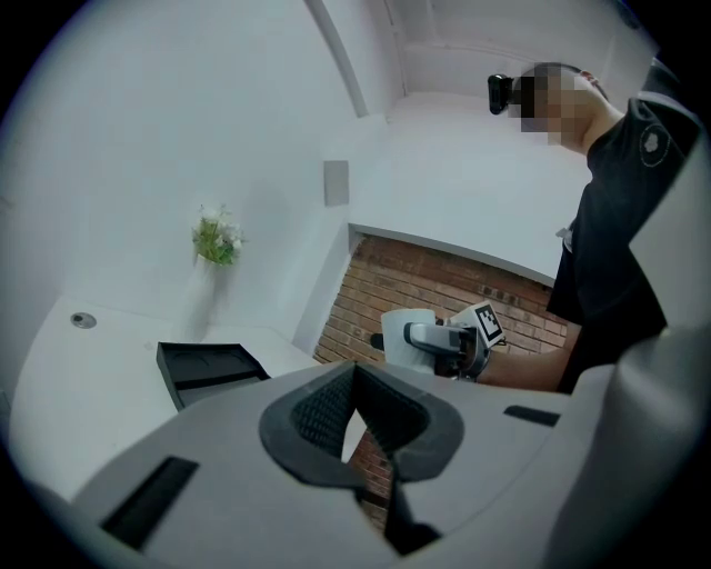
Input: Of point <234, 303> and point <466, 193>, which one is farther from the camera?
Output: point <466, 193>
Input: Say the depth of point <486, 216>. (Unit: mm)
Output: 612
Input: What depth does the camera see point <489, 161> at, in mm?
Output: 654
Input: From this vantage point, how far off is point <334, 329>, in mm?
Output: 857
